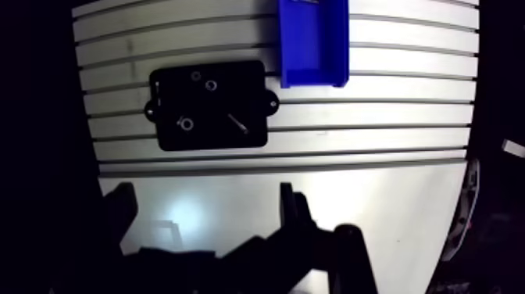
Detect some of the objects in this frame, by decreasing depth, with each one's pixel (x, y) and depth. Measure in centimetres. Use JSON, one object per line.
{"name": "metal screw", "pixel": [210, 85], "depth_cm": 50.0}
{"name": "metal screw", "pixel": [195, 76], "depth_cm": 49.4}
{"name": "blue plastic bin", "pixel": [315, 41], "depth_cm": 47.1}

